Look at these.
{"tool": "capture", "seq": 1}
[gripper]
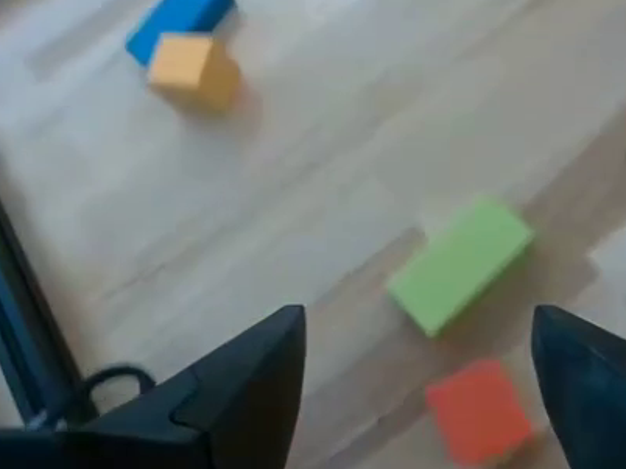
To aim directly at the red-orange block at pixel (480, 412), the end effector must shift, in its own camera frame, down.
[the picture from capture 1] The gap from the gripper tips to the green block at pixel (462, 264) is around 11 centimetres.
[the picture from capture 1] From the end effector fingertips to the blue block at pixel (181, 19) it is 24 centimetres.
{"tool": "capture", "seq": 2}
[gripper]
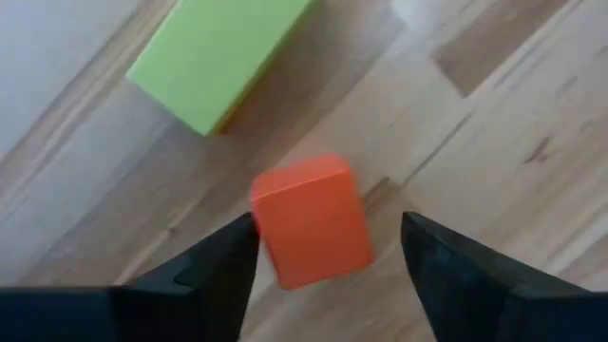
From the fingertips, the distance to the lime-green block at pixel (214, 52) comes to 7 centimetres.
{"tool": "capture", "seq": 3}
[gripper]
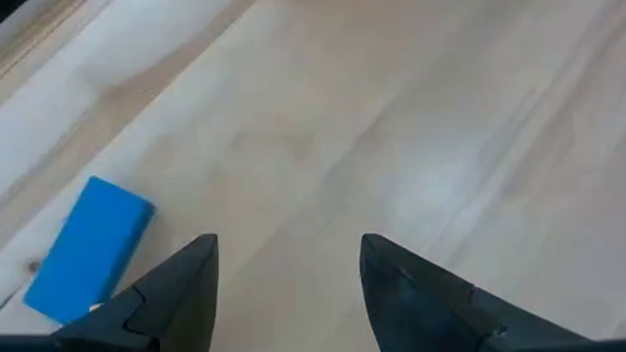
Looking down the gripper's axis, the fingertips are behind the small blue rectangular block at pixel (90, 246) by 6 centimetres.
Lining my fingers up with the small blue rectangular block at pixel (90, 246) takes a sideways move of 8 centimetres left.
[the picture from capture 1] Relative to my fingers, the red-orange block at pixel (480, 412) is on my right.
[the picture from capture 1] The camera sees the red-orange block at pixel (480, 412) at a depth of 18 centimetres.
